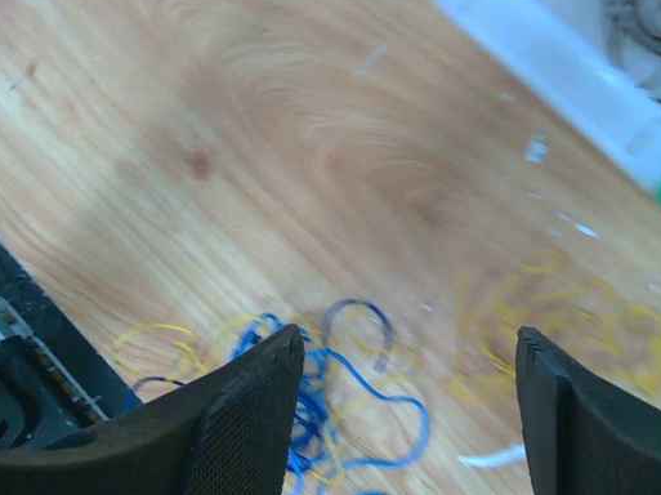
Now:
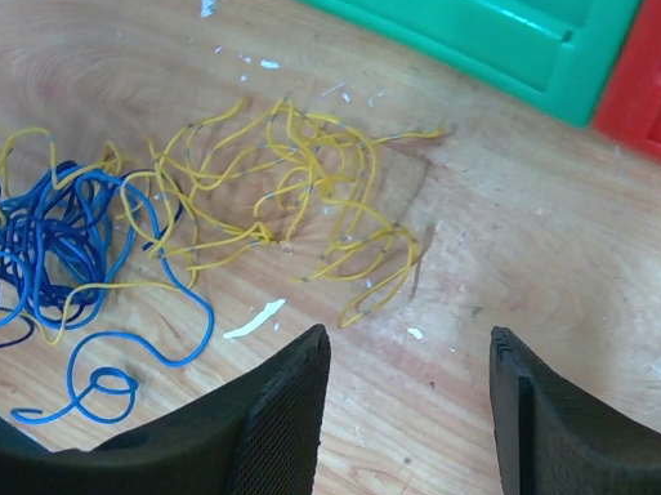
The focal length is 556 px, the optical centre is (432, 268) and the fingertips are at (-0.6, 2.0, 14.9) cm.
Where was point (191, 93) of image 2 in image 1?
[492, 224]
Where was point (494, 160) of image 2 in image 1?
out of view
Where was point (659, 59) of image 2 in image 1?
out of view
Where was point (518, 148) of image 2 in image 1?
out of view
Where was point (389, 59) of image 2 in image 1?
out of view
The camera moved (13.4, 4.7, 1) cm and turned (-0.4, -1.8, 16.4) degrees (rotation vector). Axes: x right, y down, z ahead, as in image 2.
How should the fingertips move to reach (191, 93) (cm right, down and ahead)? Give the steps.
Same point in image 1: (492, 224)
Lens distortion: small
Without the rotation = (492, 224) rotated by (0.4, 1.8, -16.4) degrees = (494, 202)
Shift in x = 494 - 191 = 303 px
Pixels from centre = 494 - 432 = 62 px
Depth = (focal length · move right - pixels from centre · move ahead) / shift = (556 · 13.4 - 62 · 1) / 303 = (7450.4 - 62) / 303 = 7388.4 / 303 = 24.4 cm
Right of the camera ≈ -10.7 cm
Down from the camera ≈ -7.8 cm
Offset = (right, down, depth) - fingertips = (-10.7, -7.8, 24.4) - (-0.6, 2.0, 14.9) = (-10.1, -9.8, 9.5) cm
Between the fingers? no
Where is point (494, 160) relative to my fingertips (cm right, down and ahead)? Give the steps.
Same point in image 1: out of view, so can't triangulate
Depth by eye ≈ 20.4 cm
Right of the camera = (x - centre x) · depth / focal length = (494 - 432) · 20.4 / 556 = 2.3 cm
Down from the camera = (y - centre y) · depth / focal length = (160 - 268) · 20.4 / 556 = -4.0 cm
Offset = (right, down, depth) - fingertips = (2.3, -4.0, 20.4) - (-0.6, 2.0, 14.9) = (2.9, -6.0, 5.5) cm
Between the fingers? no
